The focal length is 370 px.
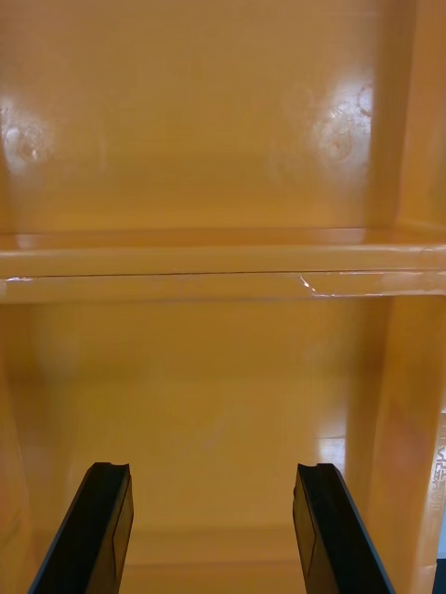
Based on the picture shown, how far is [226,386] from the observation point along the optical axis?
293mm

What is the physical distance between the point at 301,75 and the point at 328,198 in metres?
0.082

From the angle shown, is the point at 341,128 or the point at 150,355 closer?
the point at 341,128

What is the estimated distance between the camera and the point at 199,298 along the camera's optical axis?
209mm

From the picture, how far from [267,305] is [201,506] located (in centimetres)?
19.0

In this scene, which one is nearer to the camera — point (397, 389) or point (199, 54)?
point (199, 54)

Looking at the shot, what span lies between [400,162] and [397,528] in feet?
0.904

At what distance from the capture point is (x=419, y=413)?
25.2cm

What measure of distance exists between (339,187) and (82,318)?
0.211 m

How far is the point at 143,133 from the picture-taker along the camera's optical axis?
0.246 meters

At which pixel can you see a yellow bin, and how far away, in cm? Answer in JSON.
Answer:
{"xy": [224, 139], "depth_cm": 24.8}

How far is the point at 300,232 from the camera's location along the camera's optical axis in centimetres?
24.7

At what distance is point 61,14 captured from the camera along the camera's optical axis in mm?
228

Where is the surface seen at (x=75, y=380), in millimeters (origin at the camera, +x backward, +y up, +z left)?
(-289, -67, 110)

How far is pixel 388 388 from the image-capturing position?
28.9 centimetres

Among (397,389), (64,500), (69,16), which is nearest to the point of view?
(69,16)

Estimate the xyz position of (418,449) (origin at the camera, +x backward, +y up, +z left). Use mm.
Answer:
(-253, -107, -142)

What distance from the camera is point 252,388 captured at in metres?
0.294
